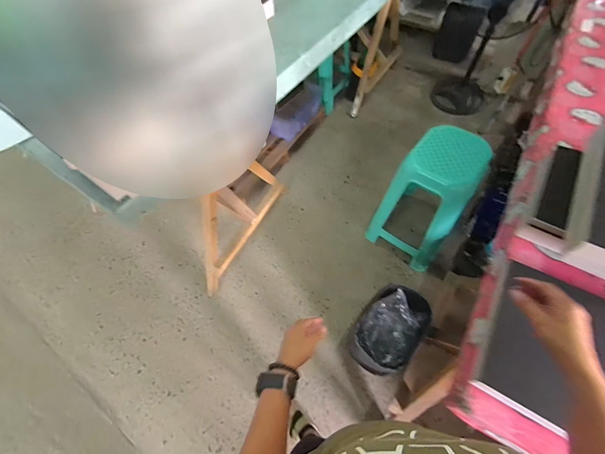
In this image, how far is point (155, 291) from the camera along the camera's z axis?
4.810 feet

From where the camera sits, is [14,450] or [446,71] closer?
[14,450]

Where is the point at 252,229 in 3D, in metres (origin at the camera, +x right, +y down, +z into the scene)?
(-0.261, 0.014, 1.410)

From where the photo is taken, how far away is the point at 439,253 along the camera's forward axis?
139.6 cm

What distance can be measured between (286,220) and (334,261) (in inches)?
15.21

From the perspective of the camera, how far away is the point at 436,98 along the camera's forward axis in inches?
85.65

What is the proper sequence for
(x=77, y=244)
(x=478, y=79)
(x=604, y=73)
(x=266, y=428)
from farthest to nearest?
(x=478, y=79) → (x=77, y=244) → (x=604, y=73) → (x=266, y=428)

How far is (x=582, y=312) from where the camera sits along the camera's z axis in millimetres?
364

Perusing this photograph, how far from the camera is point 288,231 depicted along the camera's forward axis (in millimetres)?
1624

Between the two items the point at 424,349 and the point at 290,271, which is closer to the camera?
the point at 424,349

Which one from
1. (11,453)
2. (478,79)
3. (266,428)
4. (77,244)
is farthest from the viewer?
(478,79)

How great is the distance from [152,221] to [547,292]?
72.54 inches

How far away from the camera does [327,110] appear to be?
2084mm

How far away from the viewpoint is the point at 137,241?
5.394ft

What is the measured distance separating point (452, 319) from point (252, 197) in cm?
124.5

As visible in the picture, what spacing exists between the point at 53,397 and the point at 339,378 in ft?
4.32

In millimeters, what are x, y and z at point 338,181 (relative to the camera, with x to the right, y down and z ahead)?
(237, -293, 1757)

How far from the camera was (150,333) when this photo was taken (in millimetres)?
1354

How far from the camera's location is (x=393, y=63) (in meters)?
2.23

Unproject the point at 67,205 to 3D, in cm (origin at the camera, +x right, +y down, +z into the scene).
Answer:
(-149.3, -13.9, 171.2)

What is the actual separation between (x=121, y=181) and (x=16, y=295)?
1308mm

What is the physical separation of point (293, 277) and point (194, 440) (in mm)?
808
